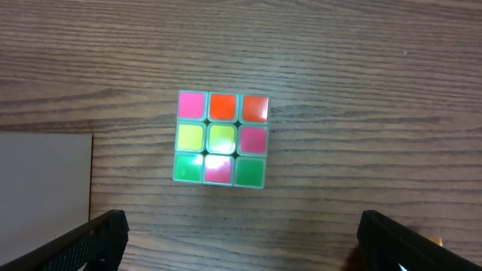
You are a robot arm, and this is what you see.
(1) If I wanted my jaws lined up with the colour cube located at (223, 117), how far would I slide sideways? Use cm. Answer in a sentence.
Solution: The lateral offset of the colour cube from the gripper fingertips is 0.9 cm left.
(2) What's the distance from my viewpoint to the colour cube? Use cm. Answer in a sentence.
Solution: In this image, the depth of the colour cube is roughly 14.4 cm.
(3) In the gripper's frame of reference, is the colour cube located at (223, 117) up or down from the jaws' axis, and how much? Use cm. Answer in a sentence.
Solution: The up/down move of the end effector in its own frame that lines it up with the colour cube located at (223, 117) is 2.0 cm up.
